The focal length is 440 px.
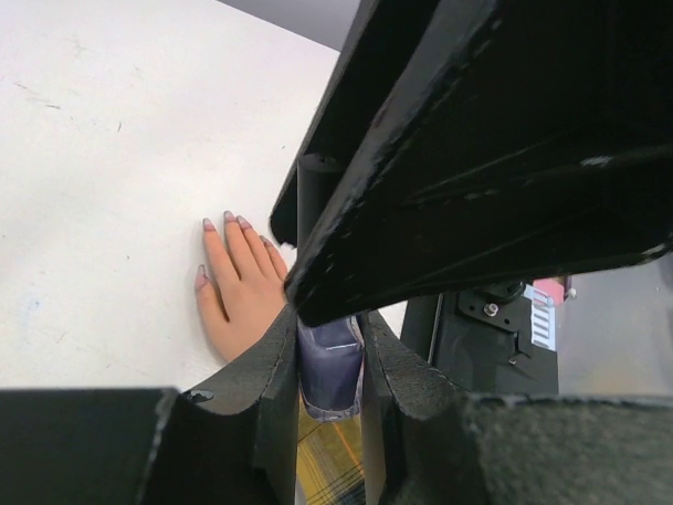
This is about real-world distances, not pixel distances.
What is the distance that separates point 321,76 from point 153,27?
22.1 cm

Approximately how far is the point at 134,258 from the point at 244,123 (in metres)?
0.209

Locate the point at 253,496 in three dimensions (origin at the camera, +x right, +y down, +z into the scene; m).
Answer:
(-0.012, 0.035, 0.062)

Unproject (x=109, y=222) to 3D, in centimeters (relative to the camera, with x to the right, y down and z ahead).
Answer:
(-20.7, -2.7, 39.5)

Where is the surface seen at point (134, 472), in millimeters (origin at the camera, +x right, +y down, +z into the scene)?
(-15, 16, 31)

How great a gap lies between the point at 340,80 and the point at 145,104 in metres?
0.445

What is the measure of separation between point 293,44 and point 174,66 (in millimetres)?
174

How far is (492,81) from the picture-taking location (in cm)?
7.3

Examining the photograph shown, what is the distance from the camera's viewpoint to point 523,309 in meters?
0.459

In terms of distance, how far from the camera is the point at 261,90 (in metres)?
0.542

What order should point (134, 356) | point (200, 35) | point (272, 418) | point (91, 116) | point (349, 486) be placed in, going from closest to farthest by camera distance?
point (272, 418), point (349, 486), point (134, 356), point (91, 116), point (200, 35)

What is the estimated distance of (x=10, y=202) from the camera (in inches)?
14.97

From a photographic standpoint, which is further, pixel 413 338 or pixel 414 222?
pixel 413 338

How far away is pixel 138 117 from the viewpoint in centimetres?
46.8

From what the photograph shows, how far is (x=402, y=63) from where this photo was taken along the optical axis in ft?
0.359

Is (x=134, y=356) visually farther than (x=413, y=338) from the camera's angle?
No

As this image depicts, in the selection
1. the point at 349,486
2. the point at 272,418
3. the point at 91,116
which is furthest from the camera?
the point at 91,116

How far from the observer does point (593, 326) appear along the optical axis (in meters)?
0.479

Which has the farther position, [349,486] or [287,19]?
[287,19]

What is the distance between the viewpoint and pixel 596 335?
18.60 inches

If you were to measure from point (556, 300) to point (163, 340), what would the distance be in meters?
0.413

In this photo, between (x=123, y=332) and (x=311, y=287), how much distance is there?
309 mm

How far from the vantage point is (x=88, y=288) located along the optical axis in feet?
1.177
